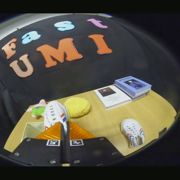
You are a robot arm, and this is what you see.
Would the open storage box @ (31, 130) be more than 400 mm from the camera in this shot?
No

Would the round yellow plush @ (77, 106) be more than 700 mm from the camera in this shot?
No

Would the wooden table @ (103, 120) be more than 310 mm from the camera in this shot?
Yes

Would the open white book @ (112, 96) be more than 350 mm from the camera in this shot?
Yes

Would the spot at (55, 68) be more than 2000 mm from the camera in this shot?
No

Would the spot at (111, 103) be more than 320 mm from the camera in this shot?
Yes

